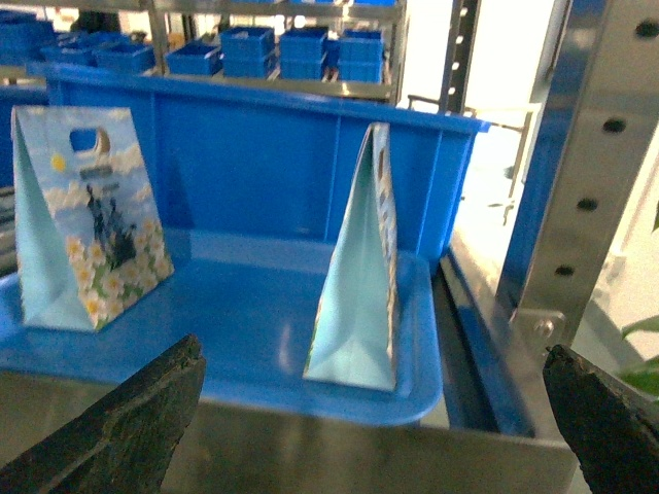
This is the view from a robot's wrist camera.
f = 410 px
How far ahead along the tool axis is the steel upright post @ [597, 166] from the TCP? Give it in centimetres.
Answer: 17.3 centimetres ahead.
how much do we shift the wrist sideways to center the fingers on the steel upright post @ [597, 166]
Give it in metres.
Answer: Something like 0.149 metres to the right.
